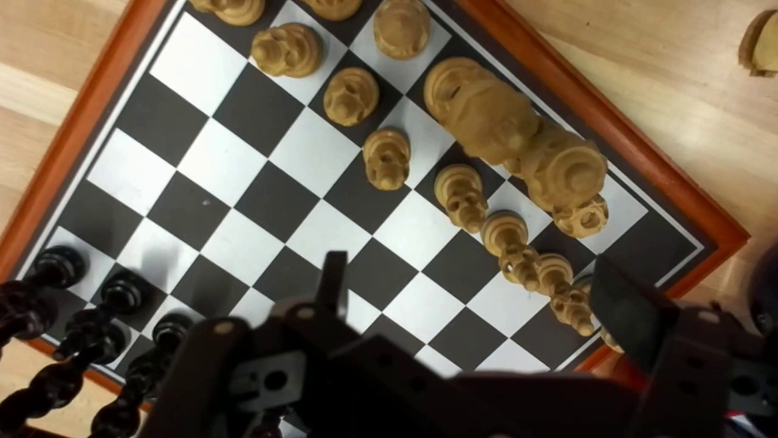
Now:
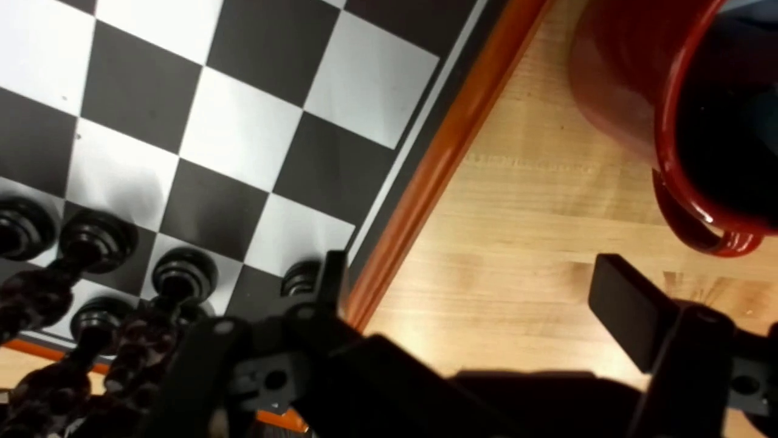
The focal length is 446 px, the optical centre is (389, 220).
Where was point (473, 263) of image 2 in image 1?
out of view
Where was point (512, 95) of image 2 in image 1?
hidden
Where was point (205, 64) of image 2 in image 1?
[428, 344]
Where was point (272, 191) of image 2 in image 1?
hidden
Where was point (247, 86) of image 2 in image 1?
[445, 358]
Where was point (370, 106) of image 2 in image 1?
hidden
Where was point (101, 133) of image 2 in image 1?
hidden
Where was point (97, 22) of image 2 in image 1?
[382, 315]
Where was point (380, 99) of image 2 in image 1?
hidden
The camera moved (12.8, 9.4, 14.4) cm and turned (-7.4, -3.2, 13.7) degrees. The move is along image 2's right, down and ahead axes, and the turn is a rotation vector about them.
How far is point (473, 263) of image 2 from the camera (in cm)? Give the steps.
In image 1: out of view, so can't triangulate
Estimated depth ≈ 23.3 cm
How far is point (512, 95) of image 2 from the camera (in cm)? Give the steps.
In image 1: hidden, so can't triangulate
Estimated depth ≈ 19.4 cm
